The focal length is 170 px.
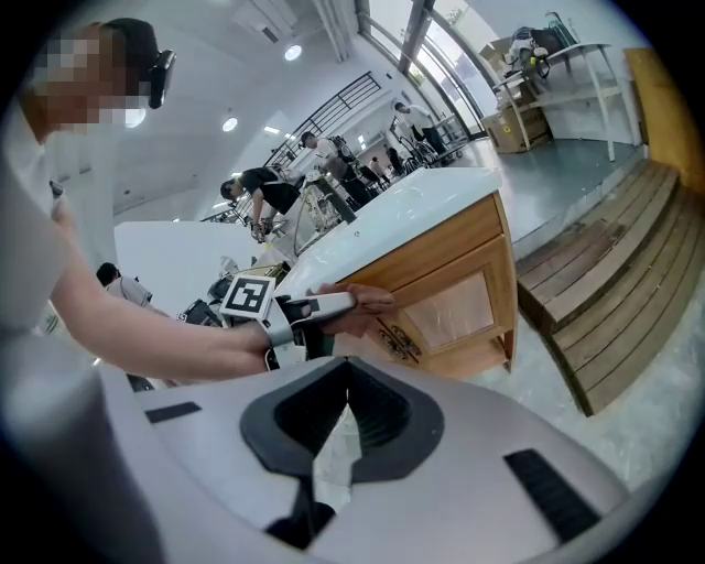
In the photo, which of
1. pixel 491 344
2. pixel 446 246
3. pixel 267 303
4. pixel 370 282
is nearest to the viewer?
pixel 267 303

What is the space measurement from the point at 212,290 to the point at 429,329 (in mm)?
3599

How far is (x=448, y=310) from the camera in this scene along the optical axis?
299 millimetres

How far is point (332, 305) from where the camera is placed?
0.230 metres

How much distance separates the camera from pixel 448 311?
300 millimetres

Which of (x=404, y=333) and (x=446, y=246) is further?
(x=404, y=333)

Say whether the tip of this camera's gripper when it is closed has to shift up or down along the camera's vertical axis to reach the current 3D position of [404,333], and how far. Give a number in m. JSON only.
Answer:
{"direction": "down", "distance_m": 0.065}

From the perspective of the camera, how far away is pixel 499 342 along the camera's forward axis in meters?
0.473

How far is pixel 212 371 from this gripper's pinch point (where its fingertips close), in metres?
0.169

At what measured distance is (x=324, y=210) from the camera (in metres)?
0.865

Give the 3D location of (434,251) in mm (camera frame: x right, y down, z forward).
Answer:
(125, -40, 230)

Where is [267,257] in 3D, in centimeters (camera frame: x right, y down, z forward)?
(-81.3, -20.9, 150.6)

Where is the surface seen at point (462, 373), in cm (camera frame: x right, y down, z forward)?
(41.1, 35.3, 49.5)

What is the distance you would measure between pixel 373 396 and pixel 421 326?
0.962 ft

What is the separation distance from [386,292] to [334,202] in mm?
389

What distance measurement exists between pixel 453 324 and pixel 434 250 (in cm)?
19.4

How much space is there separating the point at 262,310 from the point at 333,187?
1.503 feet

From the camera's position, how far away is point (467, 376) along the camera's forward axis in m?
0.477

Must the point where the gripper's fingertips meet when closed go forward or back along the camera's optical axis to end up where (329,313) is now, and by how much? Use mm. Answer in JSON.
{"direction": "forward", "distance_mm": 118}

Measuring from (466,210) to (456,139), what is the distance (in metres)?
4.051

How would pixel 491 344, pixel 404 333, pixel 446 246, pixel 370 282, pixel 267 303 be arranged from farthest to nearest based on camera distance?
pixel 491 344, pixel 404 333, pixel 370 282, pixel 446 246, pixel 267 303

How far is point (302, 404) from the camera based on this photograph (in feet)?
0.213

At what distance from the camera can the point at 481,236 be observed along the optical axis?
0.676ft

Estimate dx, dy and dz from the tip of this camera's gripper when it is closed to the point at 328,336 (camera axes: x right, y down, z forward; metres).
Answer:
(-0.028, 0.039, 0.146)

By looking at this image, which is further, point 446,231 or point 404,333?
point 404,333

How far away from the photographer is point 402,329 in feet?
1.097

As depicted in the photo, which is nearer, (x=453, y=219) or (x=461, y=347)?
(x=453, y=219)
